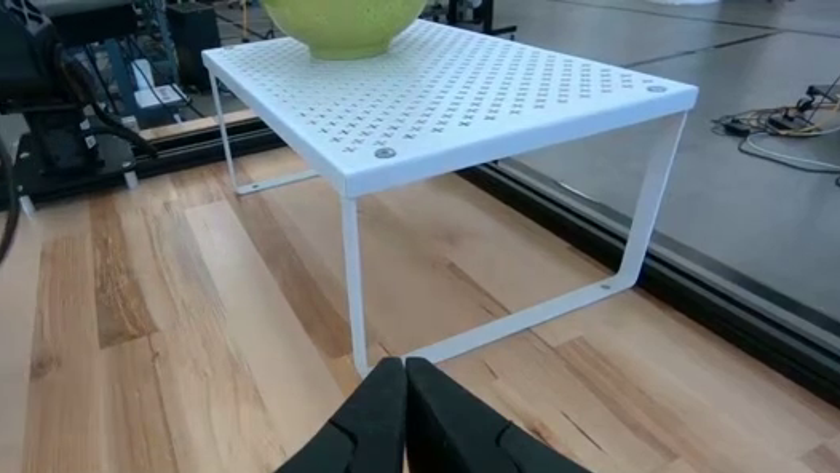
To line the hand up with the green bowl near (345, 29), how far left or right, and how far up or down? Reply in plain English.
Answer: The planar move that aligns the end effector with the green bowl is 1.9 cm left and 10.0 cm up.
Operator question: is the white perforated rack near (470, 98) on the right of the gripper? Answer yes or no.
Answer: Yes
Going 9.9 cm along the direction the fingers point: short of the white perforated rack near (470, 98) still? Answer yes or no.
Answer: Yes
